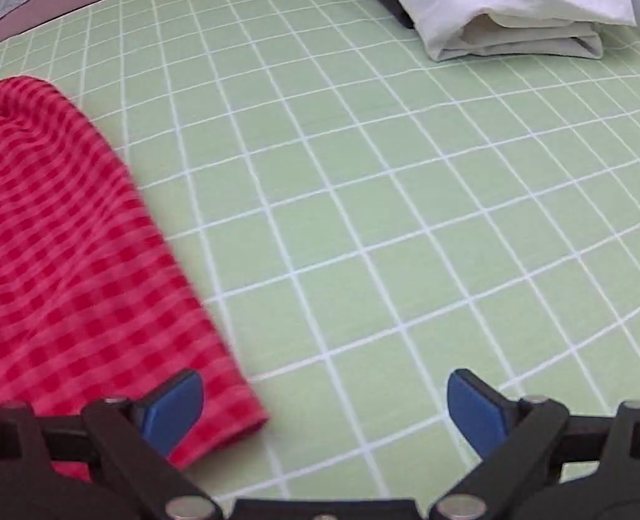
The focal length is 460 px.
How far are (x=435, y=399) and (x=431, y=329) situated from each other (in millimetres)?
34

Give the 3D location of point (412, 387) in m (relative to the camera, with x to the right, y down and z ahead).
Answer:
(0.041, 0.057, 0.201)

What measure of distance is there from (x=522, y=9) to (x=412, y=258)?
9.20 inches

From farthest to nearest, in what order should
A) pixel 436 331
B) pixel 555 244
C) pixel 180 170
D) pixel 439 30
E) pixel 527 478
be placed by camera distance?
1. pixel 439 30
2. pixel 180 170
3. pixel 555 244
4. pixel 436 331
5. pixel 527 478

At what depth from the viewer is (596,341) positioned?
0.21 metres

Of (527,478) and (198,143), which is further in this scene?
(198,143)

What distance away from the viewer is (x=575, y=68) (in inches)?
13.60

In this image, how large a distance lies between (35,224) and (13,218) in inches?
0.70

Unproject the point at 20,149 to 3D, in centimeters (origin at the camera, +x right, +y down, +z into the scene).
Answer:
(-21.9, -8.0, 28.0)

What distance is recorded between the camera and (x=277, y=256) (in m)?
0.24

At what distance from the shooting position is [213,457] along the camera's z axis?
7.29 inches

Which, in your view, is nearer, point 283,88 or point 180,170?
point 180,170

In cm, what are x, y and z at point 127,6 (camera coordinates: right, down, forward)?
(-21.9, -28.7, 43.6)

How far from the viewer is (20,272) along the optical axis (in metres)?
0.24

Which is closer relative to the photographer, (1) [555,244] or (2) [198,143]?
(1) [555,244]

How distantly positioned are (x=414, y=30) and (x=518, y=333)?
290mm

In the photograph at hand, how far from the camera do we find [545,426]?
7.7 centimetres

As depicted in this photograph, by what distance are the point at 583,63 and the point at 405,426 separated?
0.37m

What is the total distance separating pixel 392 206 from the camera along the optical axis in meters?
0.26

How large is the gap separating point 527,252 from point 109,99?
32.4 centimetres

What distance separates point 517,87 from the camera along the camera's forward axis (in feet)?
1.06

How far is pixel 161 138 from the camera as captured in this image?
0.980 feet

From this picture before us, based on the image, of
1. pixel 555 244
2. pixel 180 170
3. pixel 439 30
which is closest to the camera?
pixel 555 244
